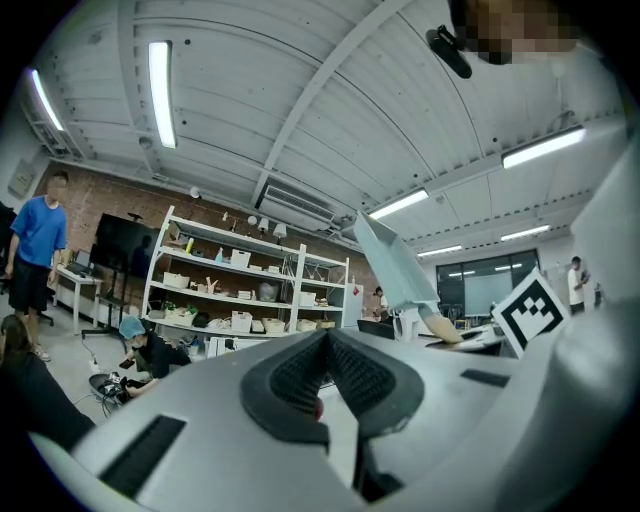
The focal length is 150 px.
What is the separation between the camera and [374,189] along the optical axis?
2232 millimetres

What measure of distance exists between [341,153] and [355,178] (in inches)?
19.04

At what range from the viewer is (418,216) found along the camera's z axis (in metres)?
2.712

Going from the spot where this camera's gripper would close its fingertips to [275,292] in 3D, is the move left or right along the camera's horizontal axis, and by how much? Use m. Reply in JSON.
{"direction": "left", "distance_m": 0.707}

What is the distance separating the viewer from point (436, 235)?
3235 mm

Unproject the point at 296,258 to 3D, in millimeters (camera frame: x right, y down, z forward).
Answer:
(-467, 56, 2692)

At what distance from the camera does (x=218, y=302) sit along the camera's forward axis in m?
2.127

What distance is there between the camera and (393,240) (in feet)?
1.242

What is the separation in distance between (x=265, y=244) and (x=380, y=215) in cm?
180.5

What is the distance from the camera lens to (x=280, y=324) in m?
2.031

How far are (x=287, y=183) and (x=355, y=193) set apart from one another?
3.738 ft

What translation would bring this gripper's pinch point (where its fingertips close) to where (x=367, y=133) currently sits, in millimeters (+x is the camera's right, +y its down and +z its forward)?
(492, -1409, 1262)

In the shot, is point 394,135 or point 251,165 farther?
point 251,165

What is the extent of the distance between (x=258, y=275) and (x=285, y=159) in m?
1.877

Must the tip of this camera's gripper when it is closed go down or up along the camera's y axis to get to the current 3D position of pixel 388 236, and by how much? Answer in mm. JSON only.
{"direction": "up", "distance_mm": 102}

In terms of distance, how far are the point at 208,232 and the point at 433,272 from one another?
6.402m

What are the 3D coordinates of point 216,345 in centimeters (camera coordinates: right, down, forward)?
(-69.7, 59.5, 78.7)

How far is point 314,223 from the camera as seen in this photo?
9.494ft

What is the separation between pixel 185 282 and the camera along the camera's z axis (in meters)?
1.548

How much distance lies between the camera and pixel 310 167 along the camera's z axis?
6.452ft

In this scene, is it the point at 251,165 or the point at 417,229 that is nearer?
the point at 251,165

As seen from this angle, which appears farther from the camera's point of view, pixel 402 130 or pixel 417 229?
pixel 417 229

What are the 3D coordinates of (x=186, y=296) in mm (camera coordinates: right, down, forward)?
(-2140, 649, 1863)

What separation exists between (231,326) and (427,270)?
19.696 feet

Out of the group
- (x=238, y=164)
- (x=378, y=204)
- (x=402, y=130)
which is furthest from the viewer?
(x=378, y=204)

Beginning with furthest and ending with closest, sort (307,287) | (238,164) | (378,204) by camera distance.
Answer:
(307,287) → (378,204) → (238,164)

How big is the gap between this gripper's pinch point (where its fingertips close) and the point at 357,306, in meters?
3.077
